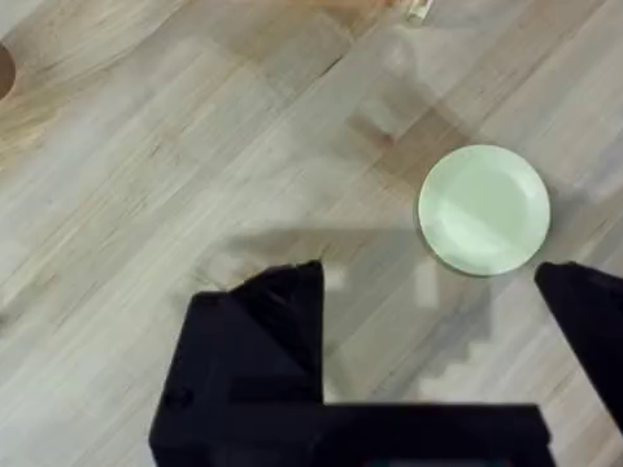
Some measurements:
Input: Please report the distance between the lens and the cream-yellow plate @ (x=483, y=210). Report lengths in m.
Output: about 0.412 m
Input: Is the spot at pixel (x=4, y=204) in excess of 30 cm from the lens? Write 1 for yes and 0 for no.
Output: 1
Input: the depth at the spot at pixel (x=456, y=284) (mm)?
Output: about 409 mm
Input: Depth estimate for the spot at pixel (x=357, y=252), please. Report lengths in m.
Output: about 0.413 m
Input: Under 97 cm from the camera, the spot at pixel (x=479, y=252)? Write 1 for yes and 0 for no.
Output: 1
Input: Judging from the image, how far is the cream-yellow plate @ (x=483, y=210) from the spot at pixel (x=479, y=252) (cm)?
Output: about 3.7 cm
